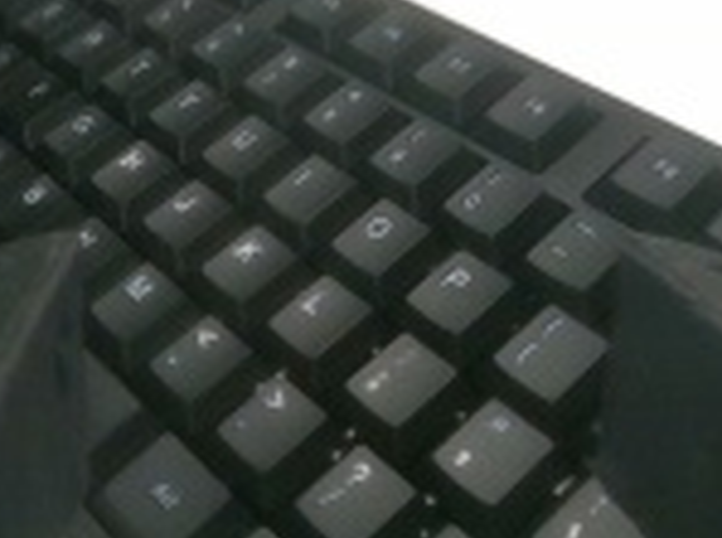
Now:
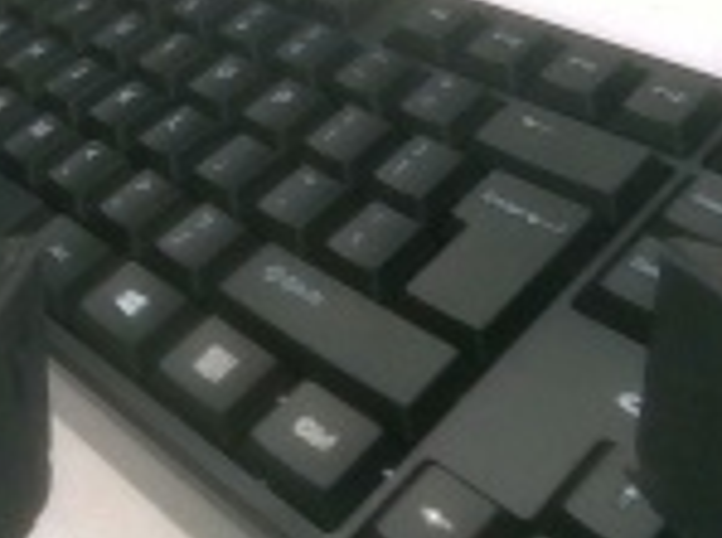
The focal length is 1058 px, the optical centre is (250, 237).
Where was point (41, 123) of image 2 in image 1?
[137, 276]
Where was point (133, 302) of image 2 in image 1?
out of view
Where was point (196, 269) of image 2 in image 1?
out of view
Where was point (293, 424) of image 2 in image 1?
out of view
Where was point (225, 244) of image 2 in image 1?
[384, 513]
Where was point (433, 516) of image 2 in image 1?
out of view
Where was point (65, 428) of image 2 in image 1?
out of view
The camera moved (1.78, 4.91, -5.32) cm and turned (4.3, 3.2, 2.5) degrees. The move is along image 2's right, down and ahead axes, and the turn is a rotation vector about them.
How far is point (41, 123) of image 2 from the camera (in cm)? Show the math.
Same point in image 1: (137, 276)
Lens distortion: small
Without the rotation = (137, 276) rotated by (-4.3, -3.2, -2.5) degrees = (80, 363)
Shift in y = 363 − 123 = 240 px
Pixels from centre = 363 − 237 = 126 px
Depth = (focal length × move down − pixels from centre × move ahead) ÷ shift = (1058 × 4.91 − 126 × (-5.32)) ÷ 240 = (5194.78 − (-670.32)) ÷ 240 = 5865.1 ÷ 240 = 24.4 cm
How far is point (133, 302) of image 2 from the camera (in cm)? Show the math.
Same point in image 1: out of view, so can't triangulate
Estimated depth ≈ 19.8 cm
